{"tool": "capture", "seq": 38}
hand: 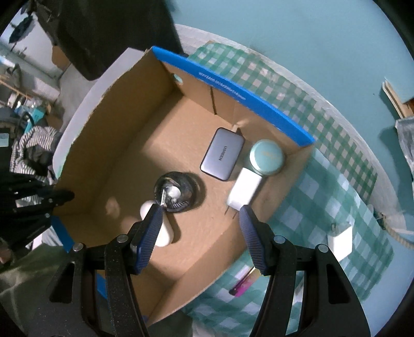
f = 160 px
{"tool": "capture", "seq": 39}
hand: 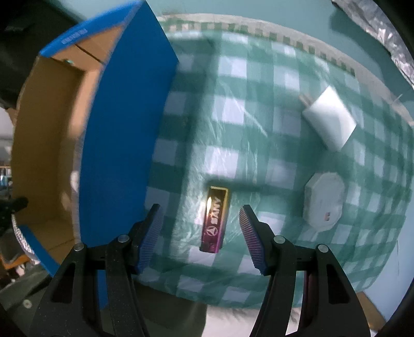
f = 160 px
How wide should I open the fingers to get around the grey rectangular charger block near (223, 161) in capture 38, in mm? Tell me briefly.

Best guess: 41 millimeters.

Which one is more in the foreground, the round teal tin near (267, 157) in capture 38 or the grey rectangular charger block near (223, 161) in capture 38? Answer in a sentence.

The closer one is the round teal tin.

